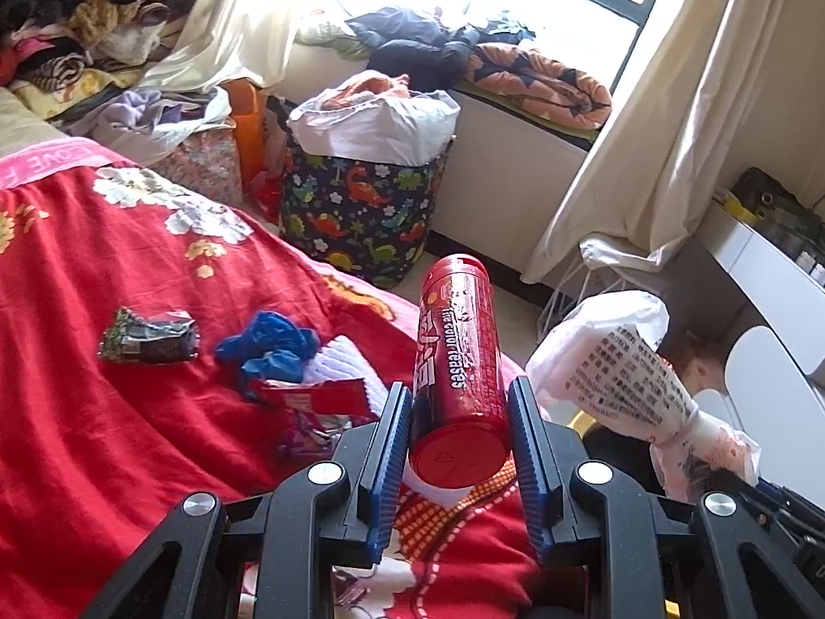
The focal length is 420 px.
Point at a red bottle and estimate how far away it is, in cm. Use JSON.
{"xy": [460, 445], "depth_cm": 10.8}
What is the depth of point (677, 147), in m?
1.10
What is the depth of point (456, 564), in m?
0.23
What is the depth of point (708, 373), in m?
1.09
